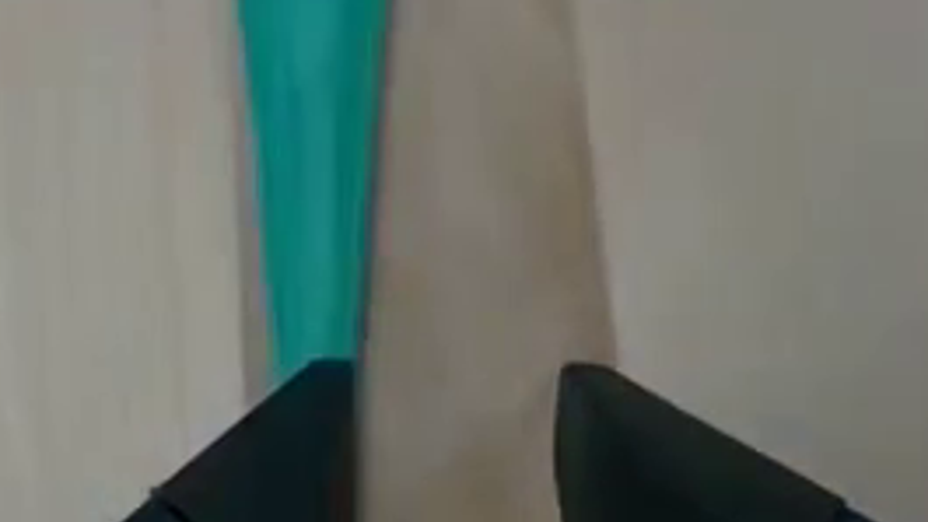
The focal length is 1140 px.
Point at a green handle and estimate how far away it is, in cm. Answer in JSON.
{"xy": [316, 299], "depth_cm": 14.4}
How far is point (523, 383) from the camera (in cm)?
13.8
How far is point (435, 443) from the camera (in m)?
0.139
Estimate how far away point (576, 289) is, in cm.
14.0
